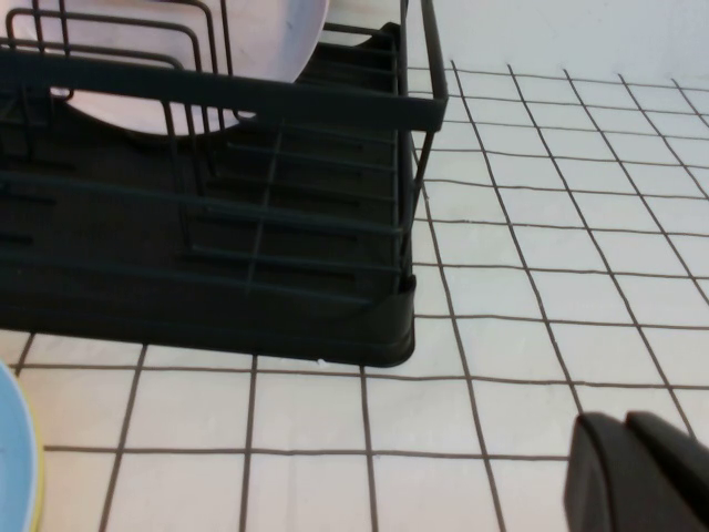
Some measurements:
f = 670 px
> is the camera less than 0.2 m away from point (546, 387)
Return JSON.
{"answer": false}
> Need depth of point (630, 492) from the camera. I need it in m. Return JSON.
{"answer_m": 0.087}
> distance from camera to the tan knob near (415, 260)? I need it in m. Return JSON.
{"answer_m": null}
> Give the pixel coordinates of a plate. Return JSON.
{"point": [277, 40]}
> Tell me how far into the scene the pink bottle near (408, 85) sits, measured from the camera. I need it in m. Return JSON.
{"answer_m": null}
